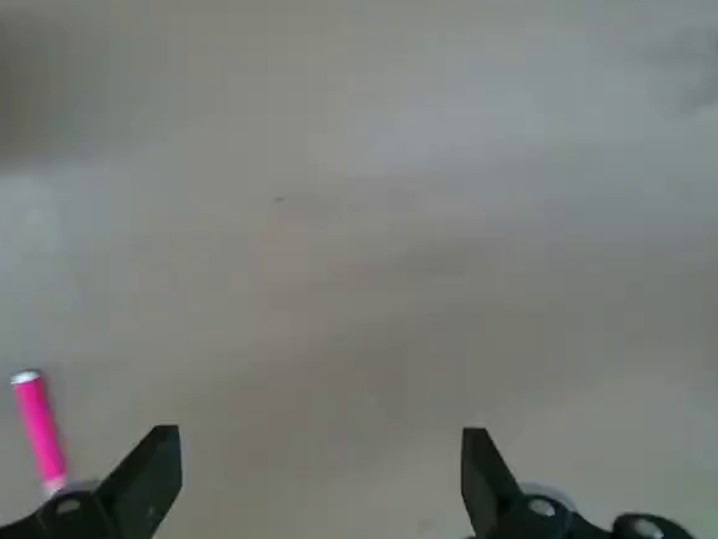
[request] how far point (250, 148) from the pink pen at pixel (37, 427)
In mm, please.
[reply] 303 mm
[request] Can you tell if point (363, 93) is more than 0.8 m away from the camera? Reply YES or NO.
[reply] NO
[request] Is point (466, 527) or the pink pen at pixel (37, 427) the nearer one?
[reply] the pink pen at pixel (37, 427)
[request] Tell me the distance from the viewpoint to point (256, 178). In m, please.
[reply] 0.435 m
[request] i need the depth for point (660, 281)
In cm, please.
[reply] 59.2 cm
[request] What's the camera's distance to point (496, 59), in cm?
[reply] 48.8 cm
